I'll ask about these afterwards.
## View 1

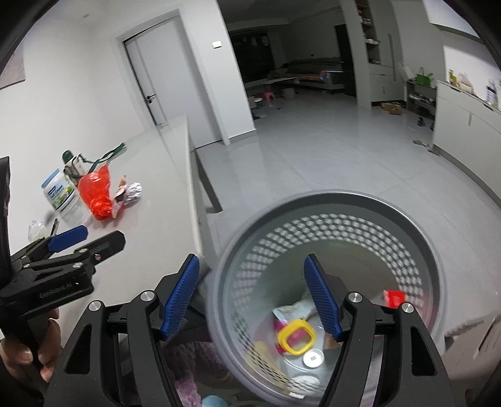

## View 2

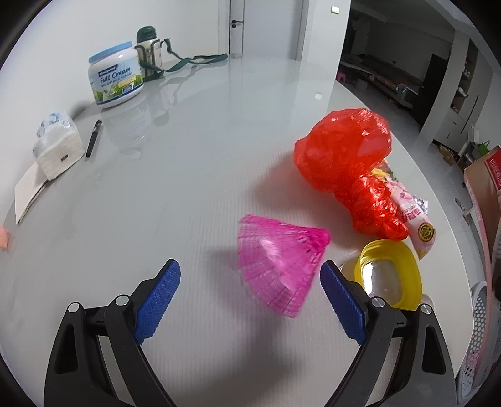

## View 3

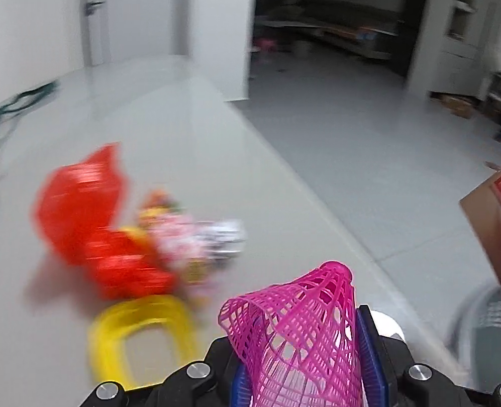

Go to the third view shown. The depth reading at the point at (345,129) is 2.2 m.
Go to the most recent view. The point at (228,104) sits 0.5 m from the camera.
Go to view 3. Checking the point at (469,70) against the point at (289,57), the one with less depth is the point at (469,70).
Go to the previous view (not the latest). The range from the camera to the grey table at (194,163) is 0.2 m.
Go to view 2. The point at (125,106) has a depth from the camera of 0.3 m.
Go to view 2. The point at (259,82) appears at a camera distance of 0.4 m.
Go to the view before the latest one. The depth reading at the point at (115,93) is 0.3 m.
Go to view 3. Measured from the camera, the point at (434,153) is 2.0 m away.
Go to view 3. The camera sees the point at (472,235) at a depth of 1.3 m.
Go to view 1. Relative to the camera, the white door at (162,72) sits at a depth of 1.8 m.
